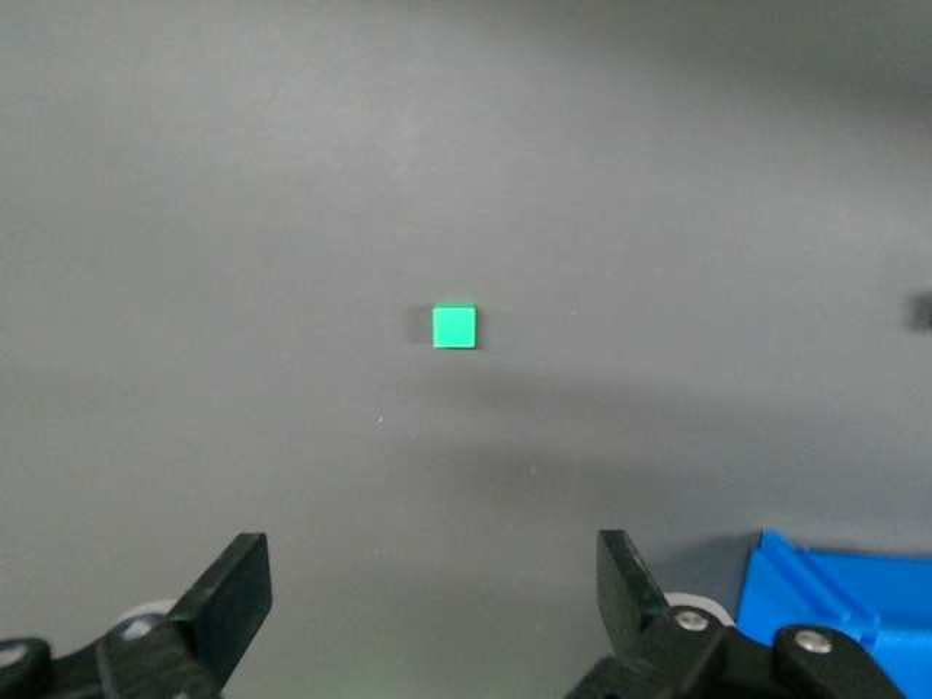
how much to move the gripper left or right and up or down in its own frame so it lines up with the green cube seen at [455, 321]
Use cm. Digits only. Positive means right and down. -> -0.4, -6.3
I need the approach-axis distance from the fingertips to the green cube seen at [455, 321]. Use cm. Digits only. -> 35.6
